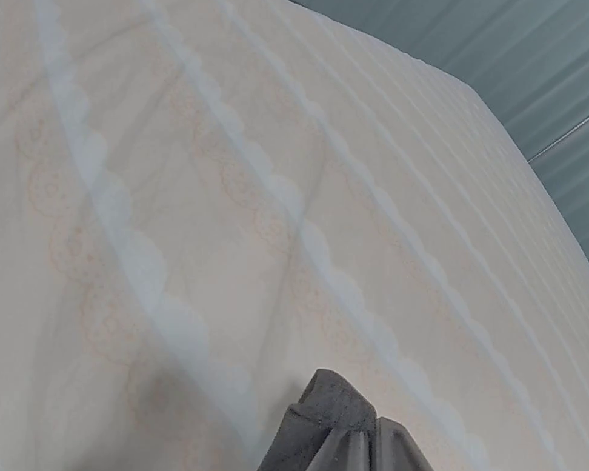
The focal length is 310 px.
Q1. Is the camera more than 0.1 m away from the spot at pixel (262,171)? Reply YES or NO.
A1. YES

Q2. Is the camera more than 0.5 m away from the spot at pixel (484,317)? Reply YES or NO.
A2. NO

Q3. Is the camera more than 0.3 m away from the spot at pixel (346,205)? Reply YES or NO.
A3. NO

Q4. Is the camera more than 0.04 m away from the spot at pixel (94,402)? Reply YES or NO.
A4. YES

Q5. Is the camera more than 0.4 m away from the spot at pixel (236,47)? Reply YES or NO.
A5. NO

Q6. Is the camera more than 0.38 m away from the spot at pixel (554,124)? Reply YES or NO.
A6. YES

